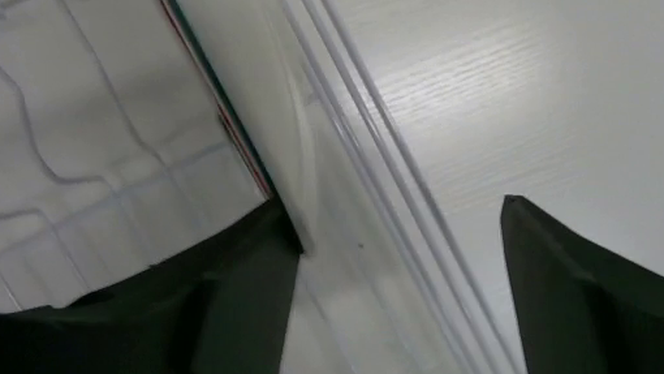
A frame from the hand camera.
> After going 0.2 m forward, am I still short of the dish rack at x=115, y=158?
No.
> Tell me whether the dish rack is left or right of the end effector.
left
